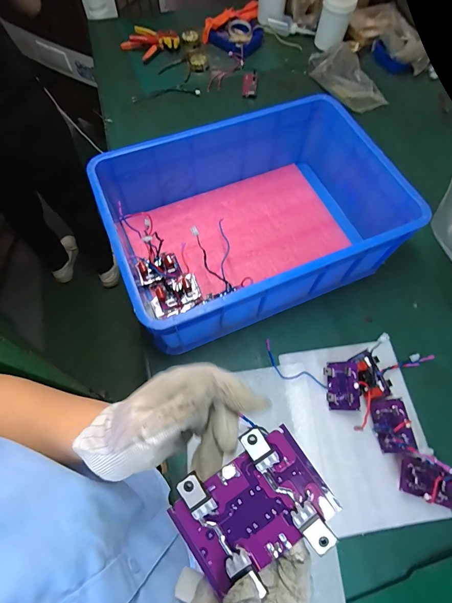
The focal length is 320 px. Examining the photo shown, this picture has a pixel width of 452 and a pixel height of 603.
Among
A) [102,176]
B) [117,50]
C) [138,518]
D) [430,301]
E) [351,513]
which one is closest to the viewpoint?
[138,518]

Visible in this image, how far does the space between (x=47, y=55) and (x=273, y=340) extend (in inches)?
72.47

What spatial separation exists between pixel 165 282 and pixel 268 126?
46.7 centimetres

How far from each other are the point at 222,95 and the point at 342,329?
89.5cm

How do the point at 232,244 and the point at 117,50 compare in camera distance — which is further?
the point at 117,50

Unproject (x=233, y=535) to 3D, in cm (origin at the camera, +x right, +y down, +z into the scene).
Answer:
(0.5, 15.4, 20.8)

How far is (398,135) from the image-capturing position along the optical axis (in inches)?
45.66

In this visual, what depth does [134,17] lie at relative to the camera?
1.434m

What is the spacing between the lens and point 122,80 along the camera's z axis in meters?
1.092

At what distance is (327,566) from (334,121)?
927 mm

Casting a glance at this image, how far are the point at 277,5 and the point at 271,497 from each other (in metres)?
1.667

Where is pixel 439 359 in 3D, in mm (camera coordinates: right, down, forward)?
(474, 129, 700)

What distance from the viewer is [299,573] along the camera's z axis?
20.2 cm

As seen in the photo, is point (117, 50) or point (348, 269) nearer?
point (348, 269)

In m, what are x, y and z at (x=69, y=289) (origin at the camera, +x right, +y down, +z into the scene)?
(-0.785, -0.060, 1.579)

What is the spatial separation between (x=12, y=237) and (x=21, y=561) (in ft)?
5.390

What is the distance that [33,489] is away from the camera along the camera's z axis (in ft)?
0.710

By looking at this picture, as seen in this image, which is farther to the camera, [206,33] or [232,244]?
[206,33]

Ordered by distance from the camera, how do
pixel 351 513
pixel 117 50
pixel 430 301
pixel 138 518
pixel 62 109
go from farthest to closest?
pixel 62 109
pixel 117 50
pixel 430 301
pixel 351 513
pixel 138 518

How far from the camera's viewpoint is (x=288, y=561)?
20.5 cm

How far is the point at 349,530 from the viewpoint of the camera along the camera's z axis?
57.1 centimetres

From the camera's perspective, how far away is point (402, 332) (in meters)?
0.740

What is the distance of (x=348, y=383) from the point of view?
644 millimetres
